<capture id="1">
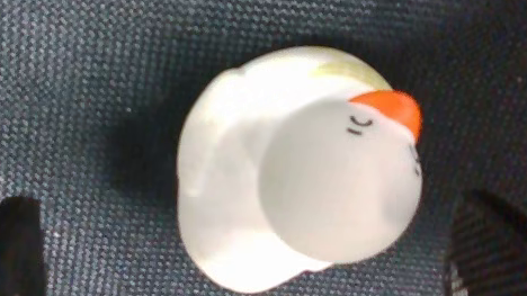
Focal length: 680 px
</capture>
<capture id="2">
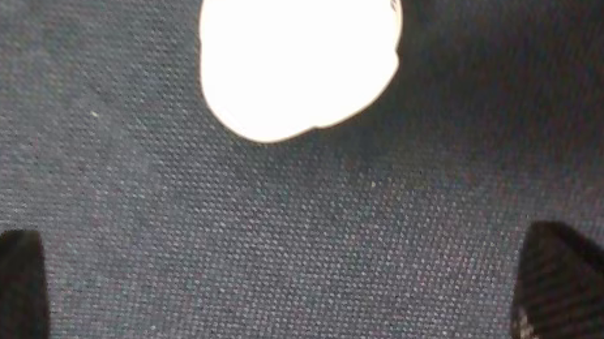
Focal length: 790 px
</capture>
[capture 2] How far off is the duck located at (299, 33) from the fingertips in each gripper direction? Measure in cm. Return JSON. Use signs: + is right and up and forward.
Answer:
{"right_cm": 0.6, "up_cm": 2.4, "forward_cm": 4.9}
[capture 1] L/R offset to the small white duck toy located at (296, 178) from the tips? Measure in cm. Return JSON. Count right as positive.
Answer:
{"right_cm": 0.9}
